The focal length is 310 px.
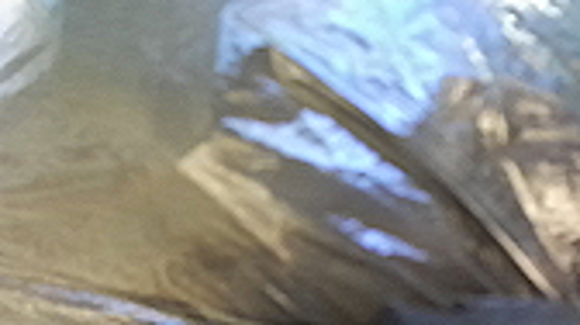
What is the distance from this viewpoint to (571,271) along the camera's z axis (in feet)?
0.756

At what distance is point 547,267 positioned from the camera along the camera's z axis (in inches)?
9.32

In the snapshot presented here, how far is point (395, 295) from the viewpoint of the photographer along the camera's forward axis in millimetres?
240

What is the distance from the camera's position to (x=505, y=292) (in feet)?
0.786

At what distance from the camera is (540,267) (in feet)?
0.778

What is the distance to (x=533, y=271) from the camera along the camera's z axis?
0.780ft

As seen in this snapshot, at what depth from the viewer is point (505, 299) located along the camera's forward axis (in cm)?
23.2
